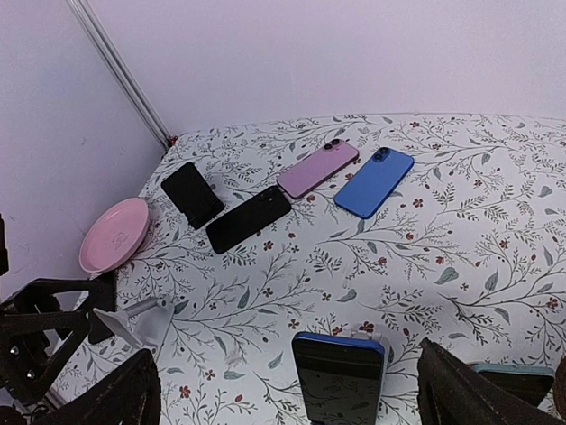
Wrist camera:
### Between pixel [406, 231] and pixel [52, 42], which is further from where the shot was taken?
I'd go with pixel [52, 42].

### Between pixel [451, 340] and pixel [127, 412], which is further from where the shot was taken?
I'd go with pixel [451, 340].

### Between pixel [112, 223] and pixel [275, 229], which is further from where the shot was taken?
I'd go with pixel [112, 223].

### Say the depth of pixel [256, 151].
Looks like 634mm.

